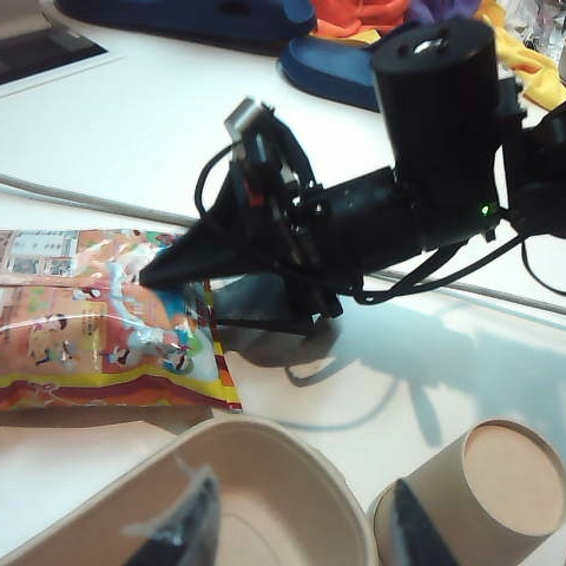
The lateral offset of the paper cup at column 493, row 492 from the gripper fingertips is 6.7 centimeters to the right.
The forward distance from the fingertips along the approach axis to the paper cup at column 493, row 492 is 9.4 centimeters.
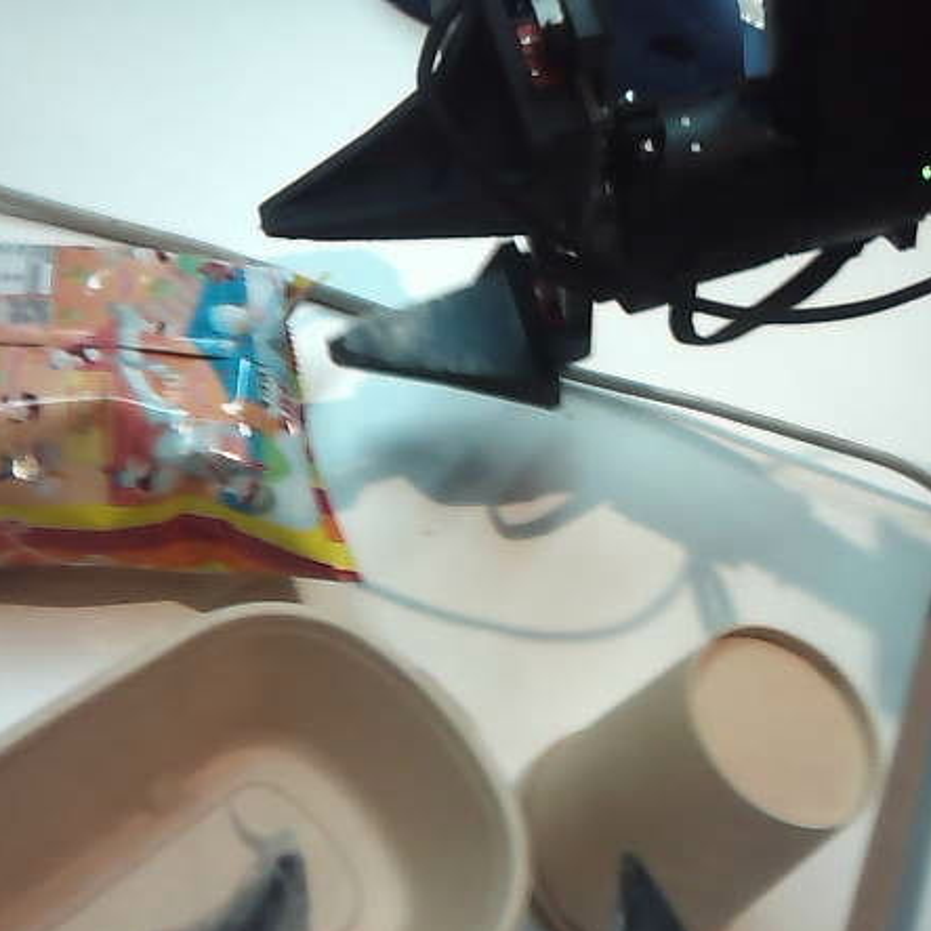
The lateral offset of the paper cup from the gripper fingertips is 5.3 centimeters to the right.
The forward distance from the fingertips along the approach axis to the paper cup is 10.4 centimeters.
